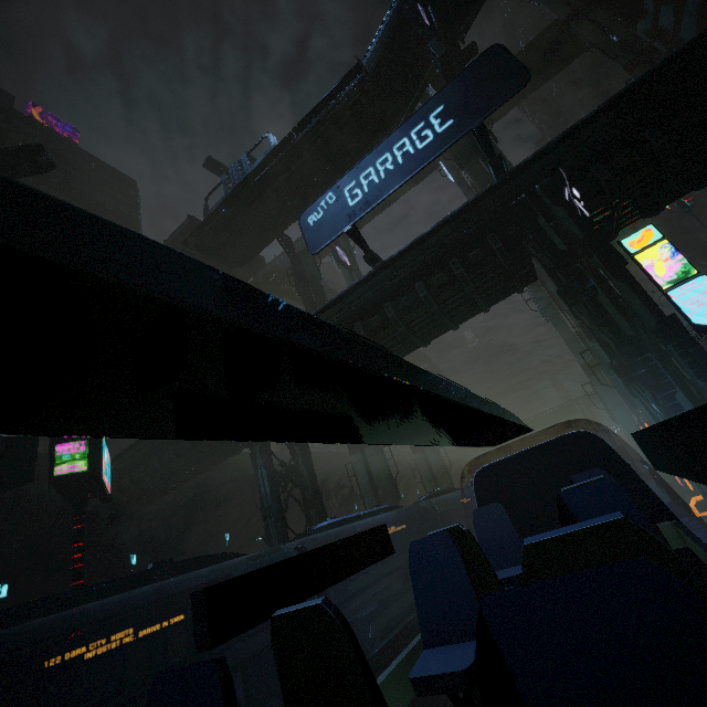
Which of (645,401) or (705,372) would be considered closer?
(705,372)

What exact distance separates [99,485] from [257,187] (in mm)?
23707

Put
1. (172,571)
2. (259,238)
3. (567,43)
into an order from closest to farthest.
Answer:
(172,571) → (259,238) → (567,43)

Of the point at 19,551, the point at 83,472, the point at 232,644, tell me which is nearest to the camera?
the point at 83,472

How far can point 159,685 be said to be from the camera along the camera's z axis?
3.86ft

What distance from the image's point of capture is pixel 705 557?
2729mm

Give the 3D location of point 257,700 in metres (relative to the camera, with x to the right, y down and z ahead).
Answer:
(-2.13, 7.76, 7.89)

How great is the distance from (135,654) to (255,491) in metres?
12.5

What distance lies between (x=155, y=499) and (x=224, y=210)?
2159 centimetres

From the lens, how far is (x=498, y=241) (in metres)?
10.9

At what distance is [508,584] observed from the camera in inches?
143

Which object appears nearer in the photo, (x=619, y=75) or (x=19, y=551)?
(x=19, y=551)

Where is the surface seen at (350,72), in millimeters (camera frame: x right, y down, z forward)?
(-179, -18218, 22906)

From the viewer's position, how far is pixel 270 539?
45.3 ft

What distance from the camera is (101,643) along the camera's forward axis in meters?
4.69

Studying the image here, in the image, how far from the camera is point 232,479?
2866 centimetres

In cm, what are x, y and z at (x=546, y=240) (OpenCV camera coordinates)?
(580, -341, 1064)

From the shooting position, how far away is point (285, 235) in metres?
31.1

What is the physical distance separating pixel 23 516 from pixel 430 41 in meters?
33.0

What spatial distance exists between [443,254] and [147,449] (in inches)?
695

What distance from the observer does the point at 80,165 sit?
1881 inches

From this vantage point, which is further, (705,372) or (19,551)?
(19,551)

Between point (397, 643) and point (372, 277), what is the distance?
10664mm
